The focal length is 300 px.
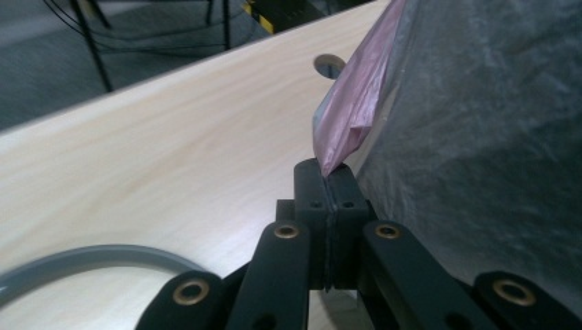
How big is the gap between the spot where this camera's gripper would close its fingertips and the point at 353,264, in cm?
3.8

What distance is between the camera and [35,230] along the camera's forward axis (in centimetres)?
24.0

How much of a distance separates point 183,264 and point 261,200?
9.0 cm

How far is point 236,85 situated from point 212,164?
0.369ft

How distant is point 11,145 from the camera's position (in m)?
0.271

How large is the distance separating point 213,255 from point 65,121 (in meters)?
0.201

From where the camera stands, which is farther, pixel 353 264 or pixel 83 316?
pixel 83 316

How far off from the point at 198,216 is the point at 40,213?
0.127m

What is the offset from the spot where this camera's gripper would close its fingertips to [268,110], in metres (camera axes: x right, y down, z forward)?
(-0.037, -0.071, 0.236)

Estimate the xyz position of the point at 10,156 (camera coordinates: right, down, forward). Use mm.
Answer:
(-252, -8, 266)

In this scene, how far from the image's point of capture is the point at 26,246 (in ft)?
0.765

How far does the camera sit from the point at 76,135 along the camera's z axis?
0.288 meters

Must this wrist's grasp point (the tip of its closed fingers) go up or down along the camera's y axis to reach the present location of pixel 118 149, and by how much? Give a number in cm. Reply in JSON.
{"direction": "up", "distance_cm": 2.3}

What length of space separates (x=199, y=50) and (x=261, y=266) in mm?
1416

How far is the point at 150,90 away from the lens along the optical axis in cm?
33.2

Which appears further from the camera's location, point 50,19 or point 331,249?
point 50,19

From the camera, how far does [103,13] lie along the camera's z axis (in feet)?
4.253

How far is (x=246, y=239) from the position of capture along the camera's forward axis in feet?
0.880

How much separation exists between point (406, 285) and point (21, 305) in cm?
27.9

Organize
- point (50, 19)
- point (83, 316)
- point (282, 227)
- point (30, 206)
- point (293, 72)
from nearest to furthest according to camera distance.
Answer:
point (282, 227)
point (83, 316)
point (30, 206)
point (293, 72)
point (50, 19)

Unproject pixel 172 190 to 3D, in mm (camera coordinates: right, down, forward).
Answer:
(-112, 24, 279)

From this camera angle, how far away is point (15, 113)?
99.8 centimetres

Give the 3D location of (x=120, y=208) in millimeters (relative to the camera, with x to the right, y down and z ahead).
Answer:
(-151, 38, 261)

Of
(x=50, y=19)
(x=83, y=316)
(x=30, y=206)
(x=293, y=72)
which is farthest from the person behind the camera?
(x=50, y=19)

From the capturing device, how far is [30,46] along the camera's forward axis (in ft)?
3.768

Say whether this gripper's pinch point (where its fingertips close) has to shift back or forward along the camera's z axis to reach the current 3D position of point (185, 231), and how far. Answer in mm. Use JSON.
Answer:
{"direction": "forward", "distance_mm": 149}

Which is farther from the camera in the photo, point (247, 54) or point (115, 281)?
point (247, 54)
